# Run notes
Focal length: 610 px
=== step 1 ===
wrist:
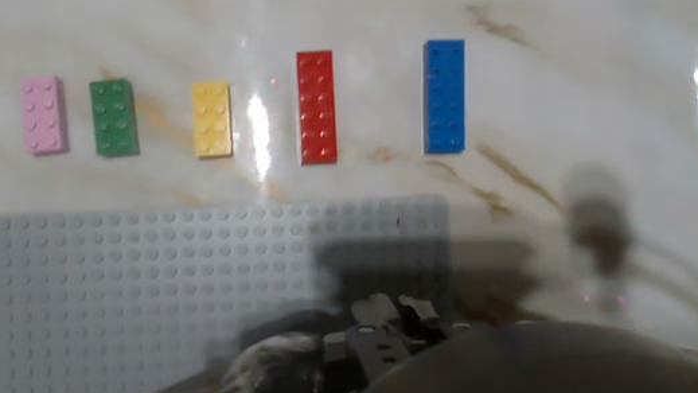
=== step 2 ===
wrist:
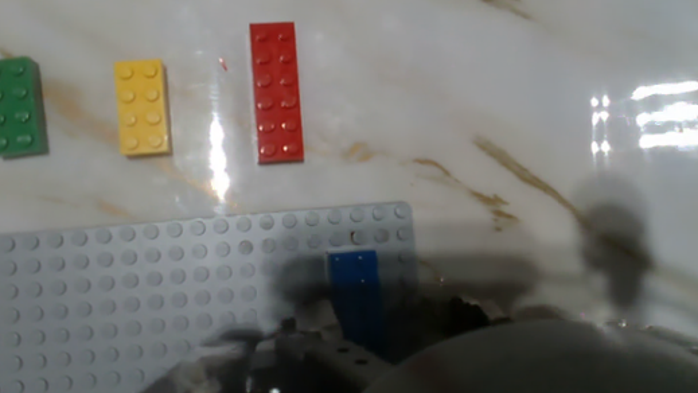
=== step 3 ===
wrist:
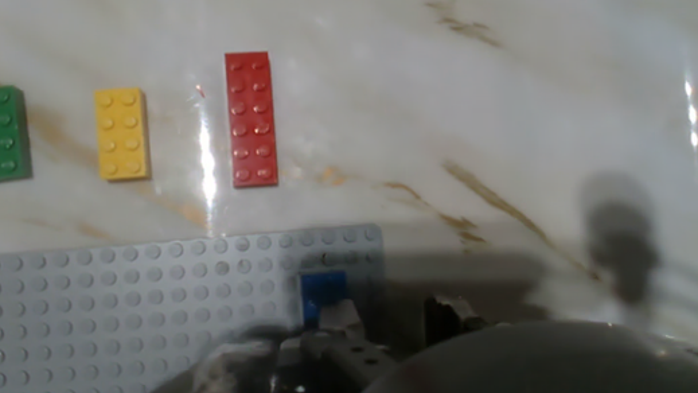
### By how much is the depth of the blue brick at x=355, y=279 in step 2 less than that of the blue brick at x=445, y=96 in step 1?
57 mm

